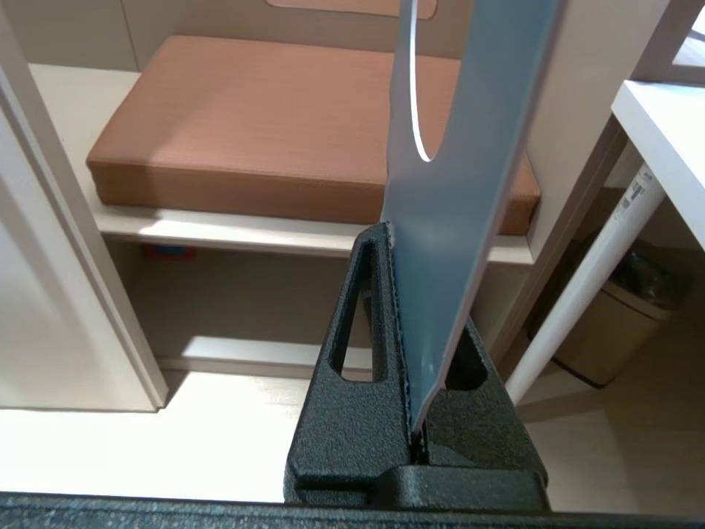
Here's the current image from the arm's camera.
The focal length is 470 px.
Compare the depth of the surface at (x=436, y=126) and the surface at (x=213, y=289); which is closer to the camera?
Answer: the surface at (x=436, y=126)
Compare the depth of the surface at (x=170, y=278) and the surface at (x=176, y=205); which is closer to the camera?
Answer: the surface at (x=176, y=205)
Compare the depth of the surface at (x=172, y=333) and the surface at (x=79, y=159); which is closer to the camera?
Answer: the surface at (x=79, y=159)
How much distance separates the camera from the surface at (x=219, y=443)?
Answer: 92 cm
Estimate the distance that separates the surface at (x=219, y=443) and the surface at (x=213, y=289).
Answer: 34 cm
